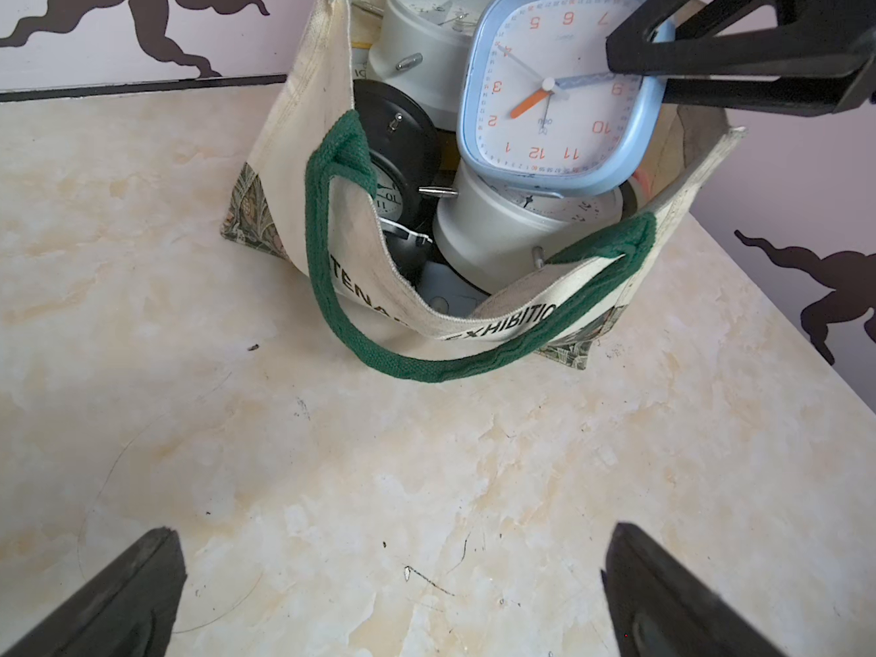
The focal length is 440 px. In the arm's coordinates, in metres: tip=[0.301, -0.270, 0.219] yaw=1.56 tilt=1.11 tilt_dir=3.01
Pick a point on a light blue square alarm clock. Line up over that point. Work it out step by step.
Light blue square alarm clock: pixel (554, 130)
Going straight down, the gripper lands at: (303, 610)
Gap right in the image ≈ 0.086 m
Gap up in the image ≈ 0.175 m
Image right, in the arm's axes = (cos(yaw), sin(yaw)) = (cos(1.56), sin(1.56)) = (0.011, 1.000)
Image up, in the arm's axes = (-sin(yaw), cos(yaw)) = (-1.000, 0.011)
Move = gap right × image right + gap up × image up = 0.086 × (0.011, 1.000) + 0.175 × (-1.000, 0.011) = (-0.174, 0.088) m
Goal = tip + move = (0.301, -0.270) + (-0.174, 0.088) = (0.127, -0.182) m
Distance to move = √((-0.174)² + 0.088²) = 0.195 m
Already lined up (within 0.02 m)? 0.195 ≥ 0.02, so no
